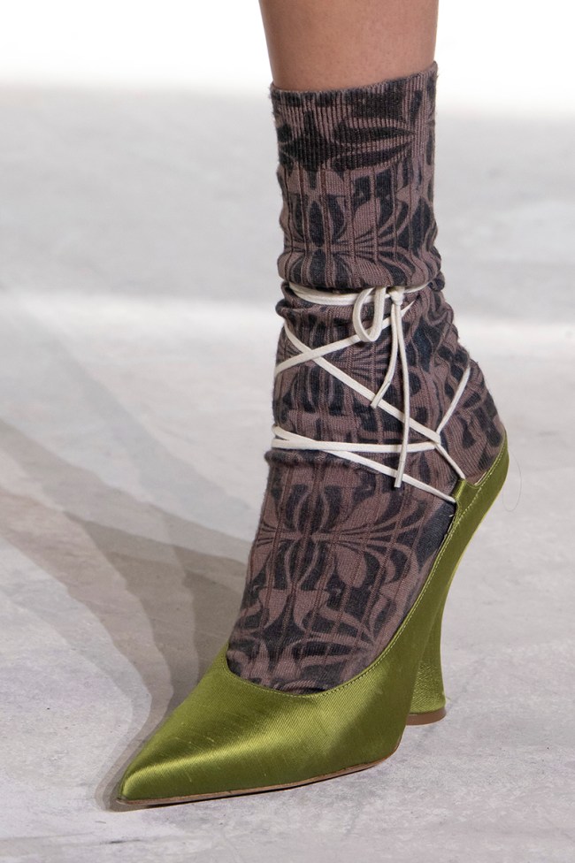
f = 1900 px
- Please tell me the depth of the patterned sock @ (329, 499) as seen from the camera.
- Estimated at 968 mm.
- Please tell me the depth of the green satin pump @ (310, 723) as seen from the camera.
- Estimated at 926 mm.
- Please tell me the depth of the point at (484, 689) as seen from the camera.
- Estimated at 1042 mm.
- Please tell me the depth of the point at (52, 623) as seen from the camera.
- Estimated at 1104 mm.
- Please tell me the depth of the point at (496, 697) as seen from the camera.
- Estimated at 1033 mm.
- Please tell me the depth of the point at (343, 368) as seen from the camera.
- Estimated at 968 mm.
